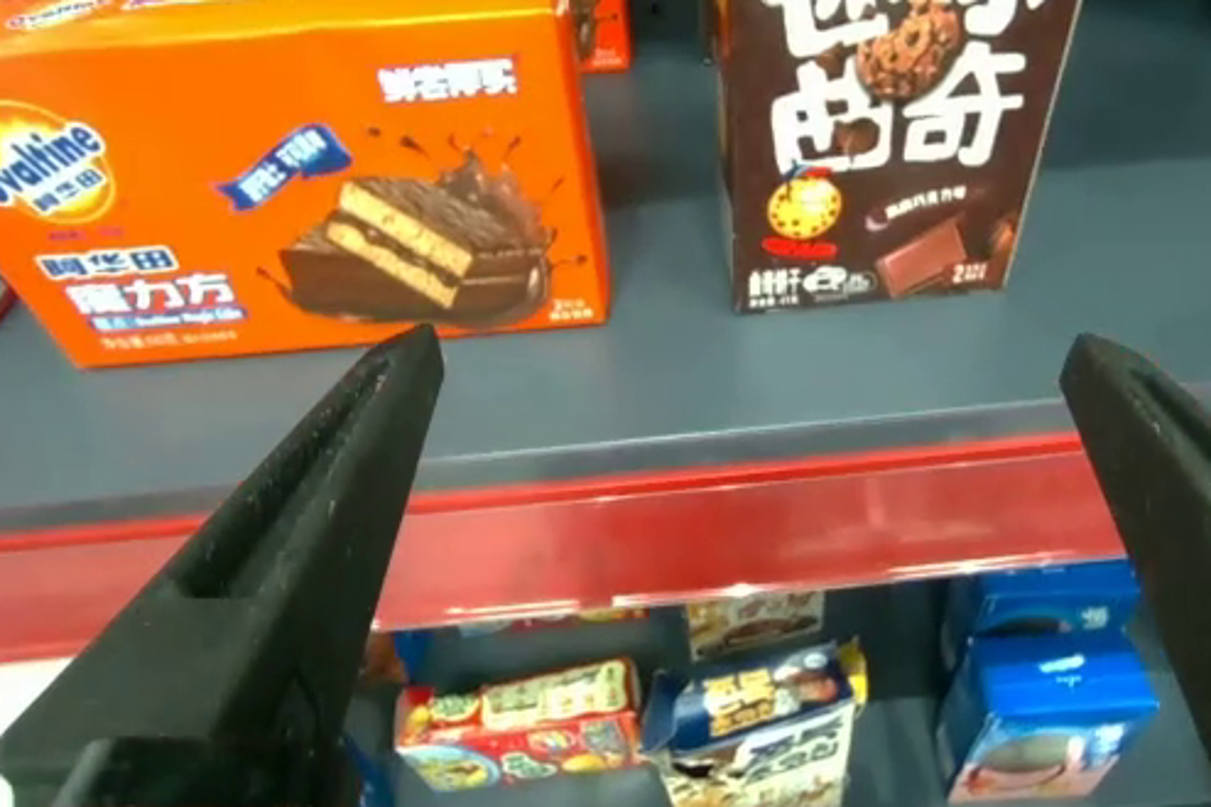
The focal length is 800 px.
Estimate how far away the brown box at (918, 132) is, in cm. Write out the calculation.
Physical size ≈ 9.3 cm
Endpoints: (721, 132), (1045, 132)
Size in the image = 1045 − 721 = 324 px
Depth = focal length × physical size ÷ size in the image = 800 × 9.3 ÷ 324 = 23.0 cm
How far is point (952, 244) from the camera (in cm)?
25.3
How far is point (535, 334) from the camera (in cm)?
26.6
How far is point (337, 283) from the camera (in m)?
0.248
